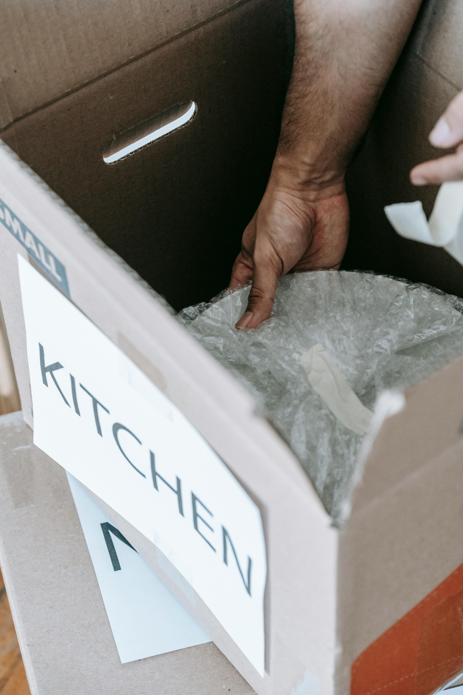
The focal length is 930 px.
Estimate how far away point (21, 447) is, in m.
0.967
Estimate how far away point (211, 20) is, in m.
0.888
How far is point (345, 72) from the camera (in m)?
0.930
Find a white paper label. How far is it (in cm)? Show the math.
Location: (143, 459)
Edges: (18, 254), (261, 675)
Apparent span = sqrt((261 - 18)**2 + (675 - 254)**2) = 486 px
Physical span ~ 34.8 cm
Depth = focal length * physical span / apparent span = 930 * 34.8 / 486 = 66.6 cm
